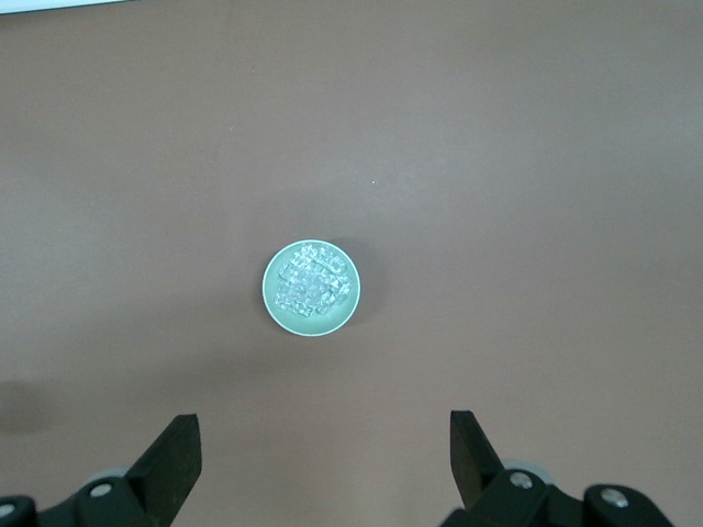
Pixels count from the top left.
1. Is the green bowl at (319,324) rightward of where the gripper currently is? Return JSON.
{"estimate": false}
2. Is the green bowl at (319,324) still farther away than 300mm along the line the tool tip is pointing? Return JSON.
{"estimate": true}
